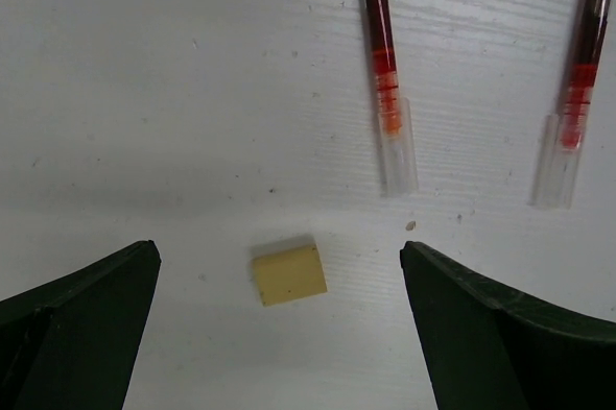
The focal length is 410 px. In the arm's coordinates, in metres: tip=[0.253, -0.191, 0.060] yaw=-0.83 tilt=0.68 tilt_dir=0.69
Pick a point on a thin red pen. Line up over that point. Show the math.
Thin red pen: pixel (567, 125)
Where the gripper would land: (278, 217)
Error right in the picture ≈ 0.135 m
Error up in the picture ≈ 0.043 m
Picture right, in the arm's axes = (cos(yaw), sin(yaw)) = (cos(-0.83), sin(-0.83)) = (0.675, -0.738)
Picture up, in the arm's axes = (-sin(yaw), cos(yaw)) = (0.738, 0.675)
Move = error right × picture right + error up × picture up = 0.135 × (0.675, -0.738) + 0.043 × (0.738, 0.675) = (0.123, -0.071) m
New position = tip + move = (0.253, -0.191) + (0.123, -0.071) = (0.376, -0.262) m
Distance to move = √(0.123² + (-0.071)²) = 0.142 m
Lined up already (within 0.02 m)? 0.142 ≥ 0.02, so no
